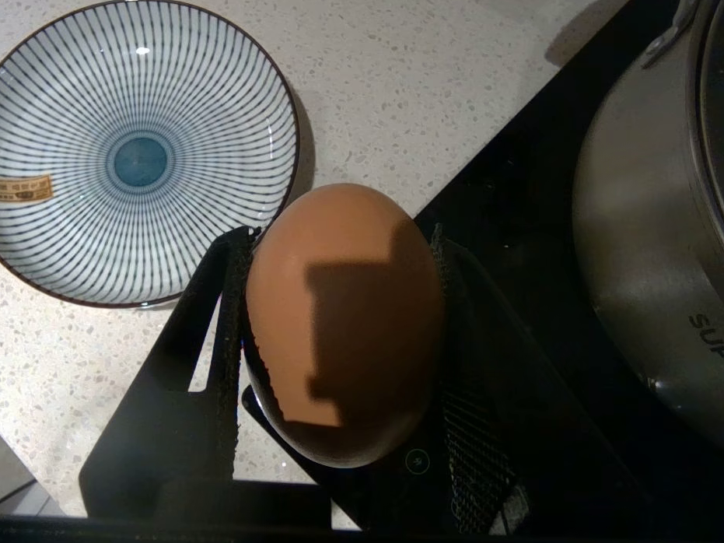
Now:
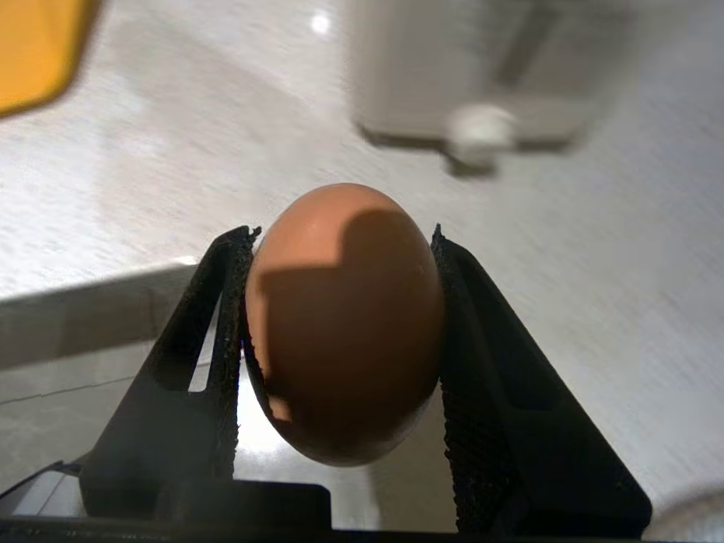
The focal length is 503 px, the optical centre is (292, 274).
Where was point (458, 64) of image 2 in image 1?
out of view
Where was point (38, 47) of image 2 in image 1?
out of view
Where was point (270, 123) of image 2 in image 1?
out of view
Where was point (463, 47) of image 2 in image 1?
out of view
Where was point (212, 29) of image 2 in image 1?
out of view
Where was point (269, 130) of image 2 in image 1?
out of view
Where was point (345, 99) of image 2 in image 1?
out of view
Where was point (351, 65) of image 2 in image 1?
out of view
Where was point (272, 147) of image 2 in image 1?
out of view
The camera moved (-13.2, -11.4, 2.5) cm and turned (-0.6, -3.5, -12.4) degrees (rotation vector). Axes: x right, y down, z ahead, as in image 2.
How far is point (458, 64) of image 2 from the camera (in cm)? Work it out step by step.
Same point in image 1: out of view, so can't triangulate
Estimated depth ≈ 30.3 cm
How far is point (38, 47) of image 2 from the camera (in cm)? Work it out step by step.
Same point in image 1: out of view, so can't triangulate
Estimated depth ≈ 30.8 cm
